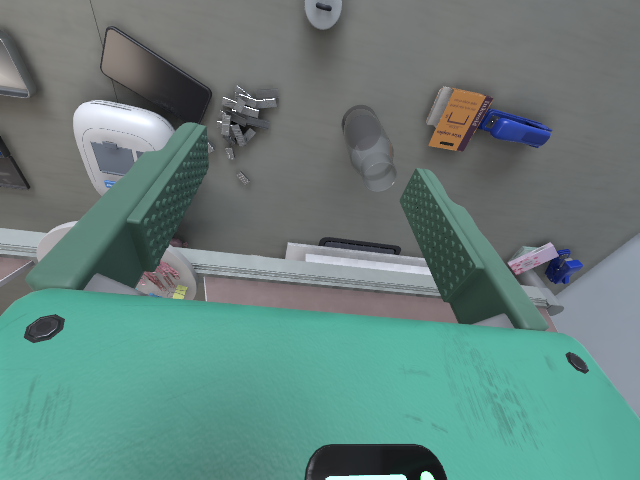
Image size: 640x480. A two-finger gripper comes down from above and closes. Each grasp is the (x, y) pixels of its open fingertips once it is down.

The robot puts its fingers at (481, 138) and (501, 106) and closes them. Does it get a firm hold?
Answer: Yes

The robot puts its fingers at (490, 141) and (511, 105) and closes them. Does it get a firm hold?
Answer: Yes

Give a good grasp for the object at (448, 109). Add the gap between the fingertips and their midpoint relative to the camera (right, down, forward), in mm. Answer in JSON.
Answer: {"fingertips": [[488, 139], [507, 108]], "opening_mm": 52, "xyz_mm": [309, -201, 473]}

